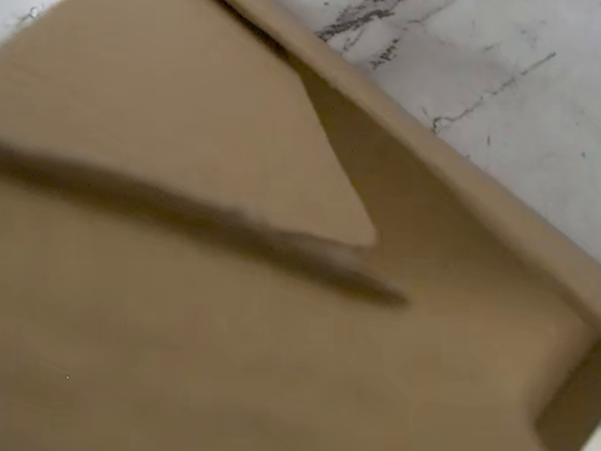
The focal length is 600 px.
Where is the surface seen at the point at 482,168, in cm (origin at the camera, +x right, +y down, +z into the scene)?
(5.5, -1.7, 17.5)

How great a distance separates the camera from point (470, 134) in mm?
177

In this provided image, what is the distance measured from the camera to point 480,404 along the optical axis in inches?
4.09

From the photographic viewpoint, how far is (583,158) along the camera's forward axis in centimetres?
16.1

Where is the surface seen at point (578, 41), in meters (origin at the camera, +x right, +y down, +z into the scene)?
(0.080, -0.049, 0.160)

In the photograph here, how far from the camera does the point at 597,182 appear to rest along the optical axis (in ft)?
0.523

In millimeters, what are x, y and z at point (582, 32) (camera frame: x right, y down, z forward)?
(81, -51, 159)

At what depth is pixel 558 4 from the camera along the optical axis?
0.531 ft

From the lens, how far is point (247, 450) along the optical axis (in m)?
0.106

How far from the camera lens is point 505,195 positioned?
17.1 centimetres

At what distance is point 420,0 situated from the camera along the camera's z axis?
183 mm

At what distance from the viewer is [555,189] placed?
165 millimetres

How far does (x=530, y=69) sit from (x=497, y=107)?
14 millimetres
